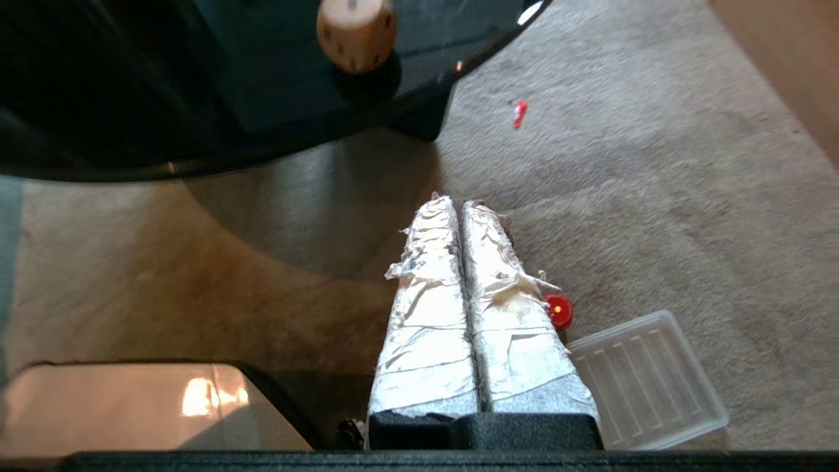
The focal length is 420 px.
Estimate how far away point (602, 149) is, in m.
0.847
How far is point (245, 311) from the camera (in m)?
0.753
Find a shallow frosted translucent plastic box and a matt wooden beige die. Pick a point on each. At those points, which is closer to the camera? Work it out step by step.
Shallow frosted translucent plastic box: at (659, 405), depth: about 66.2 cm
Matt wooden beige die: at (356, 21), depth: about 33.0 cm
Comparison: 33.0 < 66.2
Answer: matt wooden beige die
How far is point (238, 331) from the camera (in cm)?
74.0
